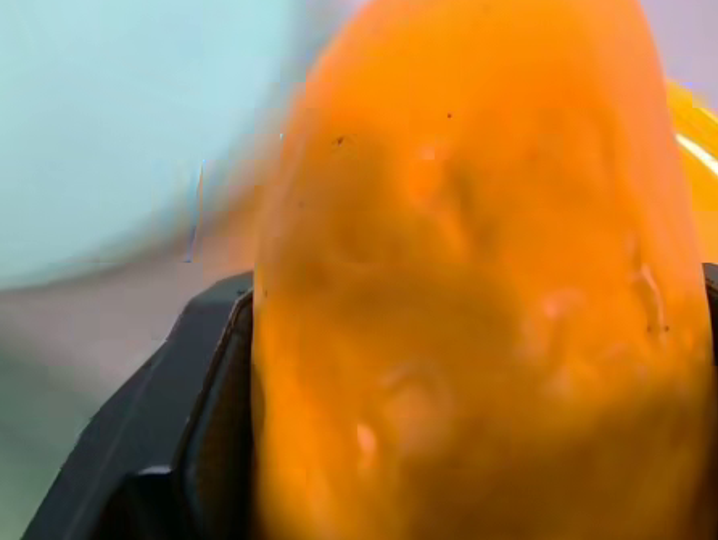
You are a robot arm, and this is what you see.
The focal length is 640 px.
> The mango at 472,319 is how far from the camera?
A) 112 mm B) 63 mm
B
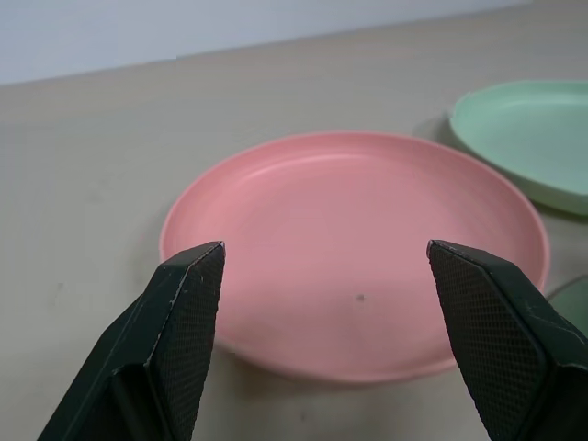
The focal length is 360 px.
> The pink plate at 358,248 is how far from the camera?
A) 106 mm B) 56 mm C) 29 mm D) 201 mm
D
